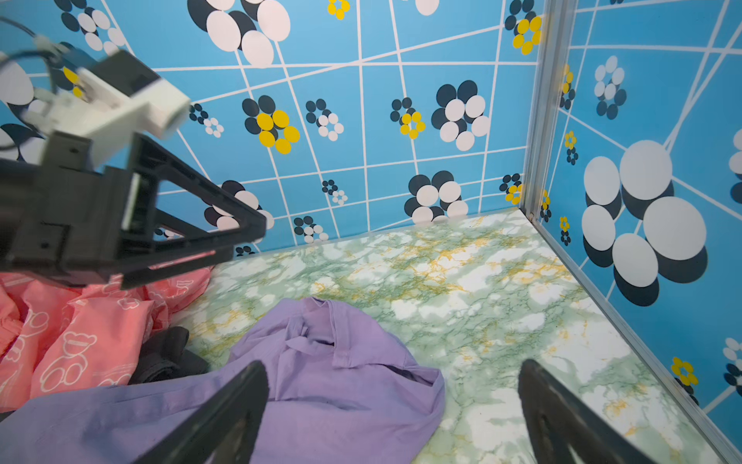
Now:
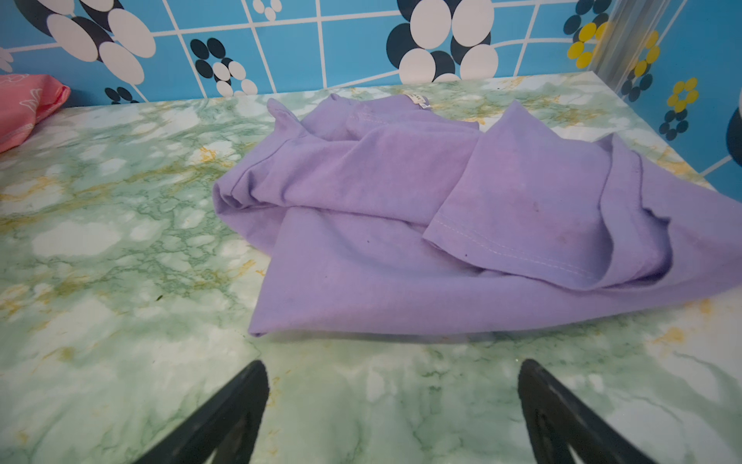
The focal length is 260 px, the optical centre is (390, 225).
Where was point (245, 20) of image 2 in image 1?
[326, 206]
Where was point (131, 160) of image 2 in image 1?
[277, 294]
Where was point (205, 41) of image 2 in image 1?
[303, 217]
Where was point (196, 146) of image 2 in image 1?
[311, 282]
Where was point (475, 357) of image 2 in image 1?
[475, 369]
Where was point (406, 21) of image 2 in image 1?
[414, 196]
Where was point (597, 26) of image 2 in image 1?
[517, 186]
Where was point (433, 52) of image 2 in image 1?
[430, 207]
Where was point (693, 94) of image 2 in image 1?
[567, 224]
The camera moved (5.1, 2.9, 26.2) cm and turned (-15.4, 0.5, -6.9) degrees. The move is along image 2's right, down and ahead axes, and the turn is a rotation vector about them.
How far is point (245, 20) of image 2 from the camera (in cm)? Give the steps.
Same point in image 1: (326, 206)
Lens distortion: small, but non-square pixels can throw off triangulation
Depth ≈ 35.7 cm
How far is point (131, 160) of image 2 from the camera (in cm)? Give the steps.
Same point in image 1: (277, 294)
Lens distortion: small
With the camera's turn undone = (277, 294) rotated by (15.4, -0.5, 6.9) degrees = (274, 209)
Disparity in x = 274 - 131 = 143 px
Pixels from centre = 274 - 390 = -116 px
Depth = (focal length * move right - pixels from centre * move ahead) / disparity = (260 * 5.1 - (-116) * 26.2) / 143 = (1326 - (-3039.2)) / 143 = 4365.2 / 143 = 30.5 cm
